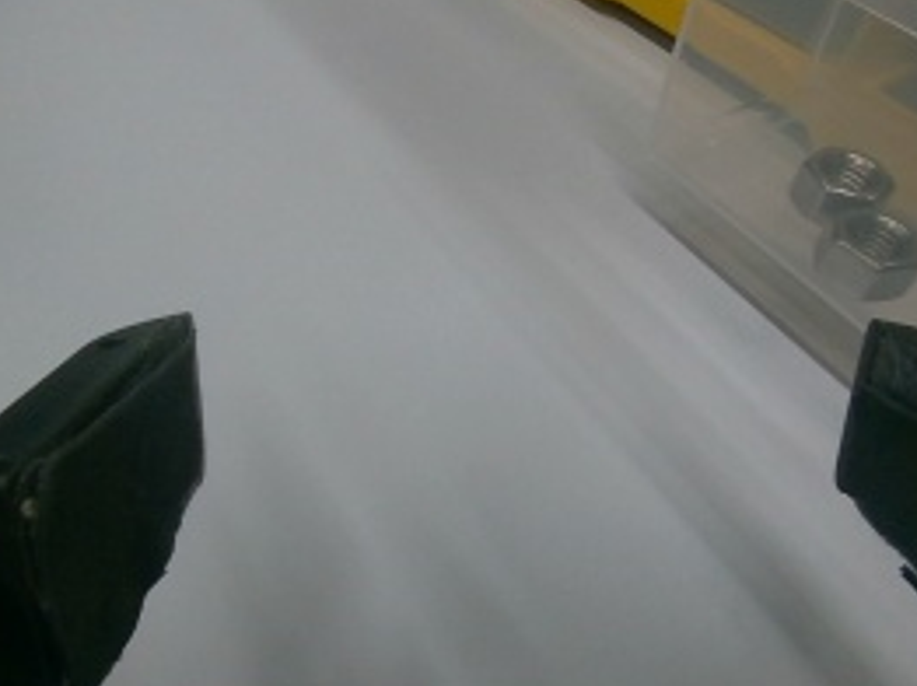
Query: Looking through the camera, how would the hex nut near <845, 183> have to move, left/right, up/down and forward/back, to end up at the steel nut near <869, 250>? (Unit: cm)
Result: right 0.6, down 1.4, forward 0.1
Query: Fingers open to 3 cm. Is the hex nut near <845, 183> narrow enough for them? Yes or no?
Result: yes
